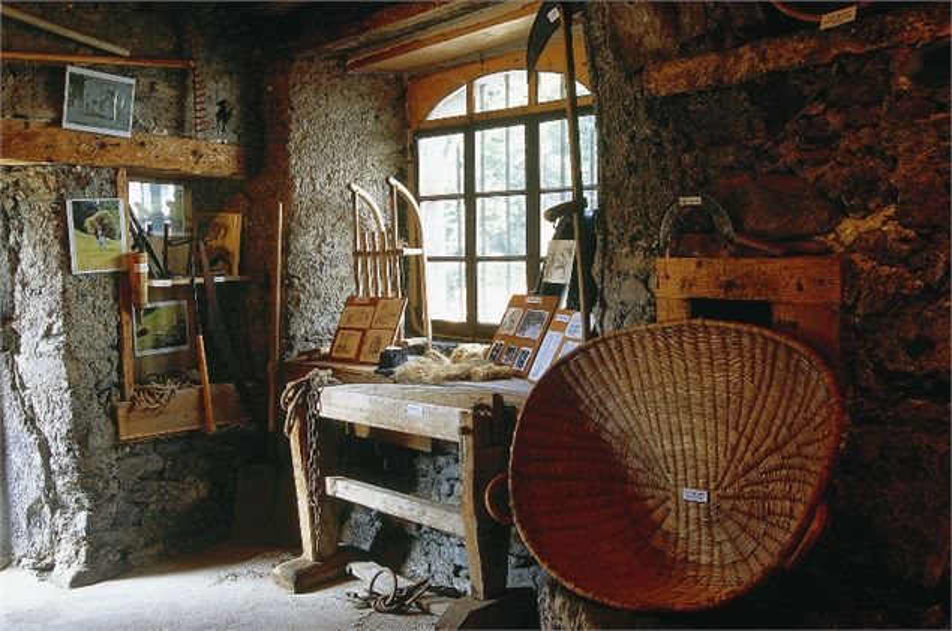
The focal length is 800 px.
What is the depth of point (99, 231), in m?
3.641
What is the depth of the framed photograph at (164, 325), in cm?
402.3
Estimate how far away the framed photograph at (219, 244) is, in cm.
417.6
